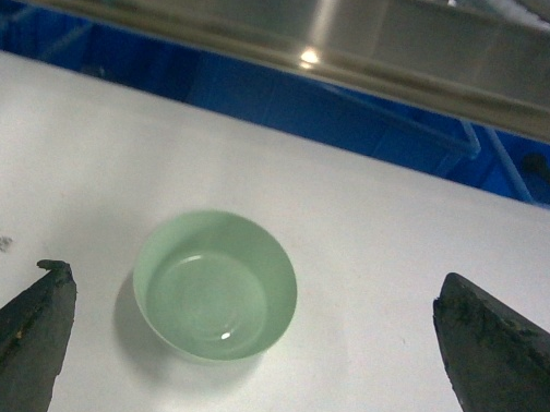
Please work out how wide the bowl is.
A: 60 millimetres B: 118 millimetres C: 167 millimetres D: 84 millimetres
B
